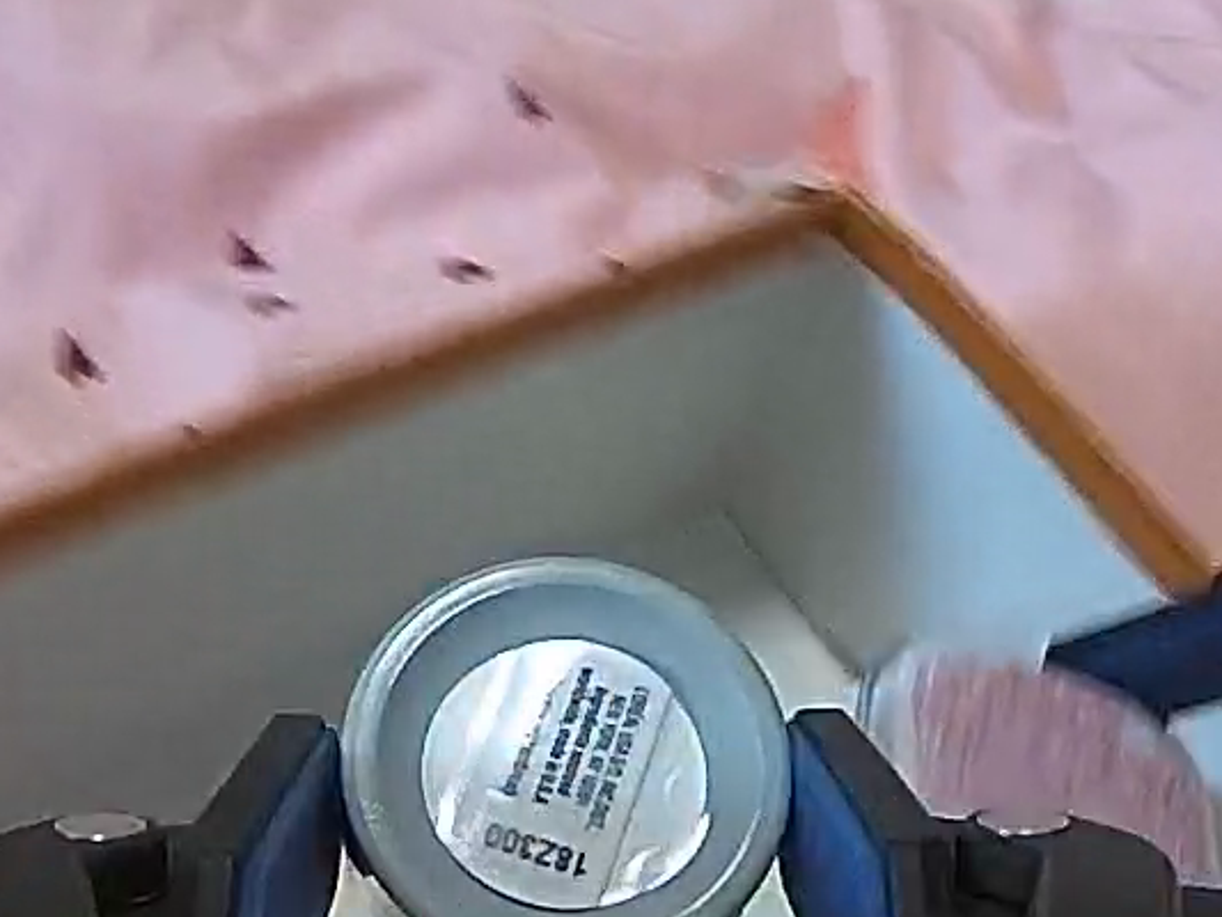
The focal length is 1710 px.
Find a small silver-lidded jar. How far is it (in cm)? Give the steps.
Position in the image: (562, 746)
Edges: (363, 859), (781, 715)
Size in the image = √((781 - 363)² + (859 - 715)²) = 442 px
True size ≈ 3.8 cm
Distance from the camera = focal length · true size / size in the image = 1710 · 3.8 / 442 = 14.7 cm
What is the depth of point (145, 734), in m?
0.352
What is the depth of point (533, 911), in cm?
13.7
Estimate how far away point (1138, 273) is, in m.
0.431
